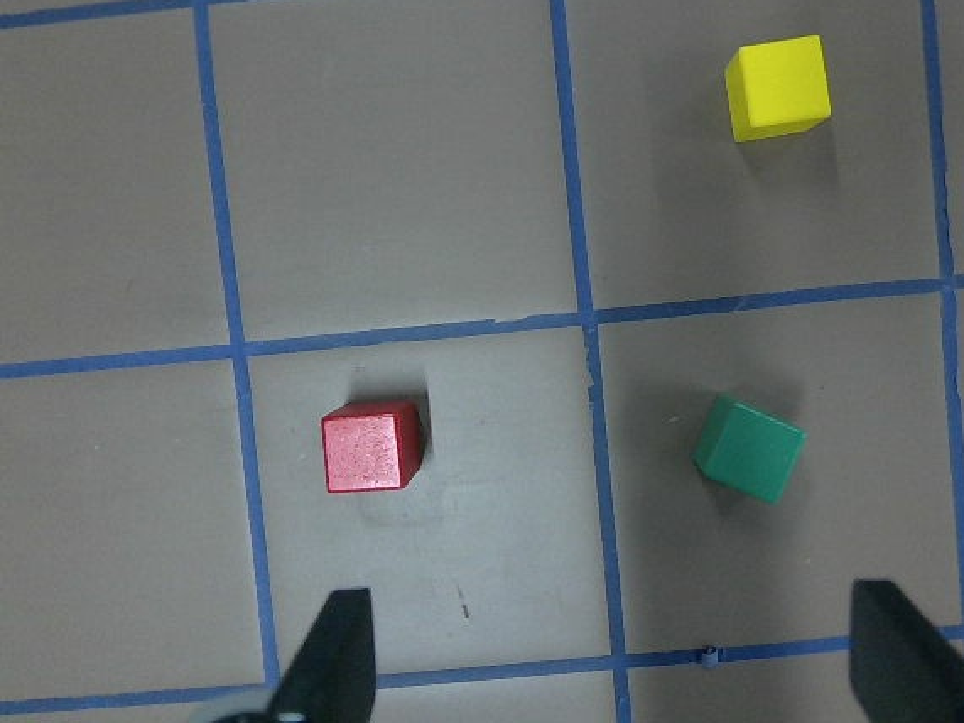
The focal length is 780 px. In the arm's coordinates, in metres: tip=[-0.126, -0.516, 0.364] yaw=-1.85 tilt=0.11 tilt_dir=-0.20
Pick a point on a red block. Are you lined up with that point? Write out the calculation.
Red block: pixel (373, 440)
Spot straight below the gripper: (573, 401)
Offset right in the image ≈ -0.125 m
Offset up in the image ≈ -0.015 m
Image right, in the arm's axes = (cos(yaw), sin(yaw)) = (cos(-1.85), sin(-1.85)) = (-0.276, -0.961)
Image up, in the arm's axes = (-sin(yaw), cos(yaw)) = (0.961, -0.276)
Move = offset right × image right + offset up × image up = -0.125 × (-0.276, -0.961) + (-0.015) × (0.961, -0.276) = (0.020, 0.124) m
New position = tip + move = (-0.126, -0.516) + (0.020, 0.124) = (-0.106, -0.392) m
Distance to move = √(0.020² + 0.124²) = 0.126 m
Lined up (within 0.02 m)? 0.126 ≥ 0.02, so no
